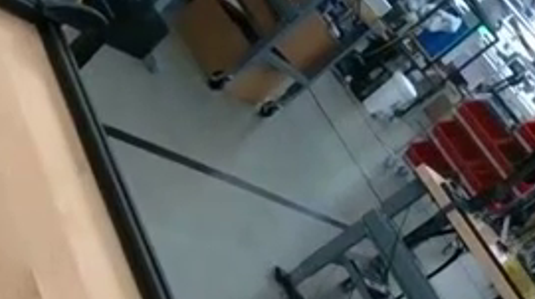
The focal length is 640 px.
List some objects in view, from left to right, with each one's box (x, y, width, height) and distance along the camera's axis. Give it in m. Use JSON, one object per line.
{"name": "white bucket", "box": [365, 71, 51, 46], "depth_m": 4.568}
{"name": "red plastic bin", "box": [432, 119, 71, 73], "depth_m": 3.996}
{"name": "red plastic bin", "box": [436, 115, 77, 61], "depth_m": 3.917}
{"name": "red plastic bin", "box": [458, 101, 69, 75], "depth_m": 3.952}

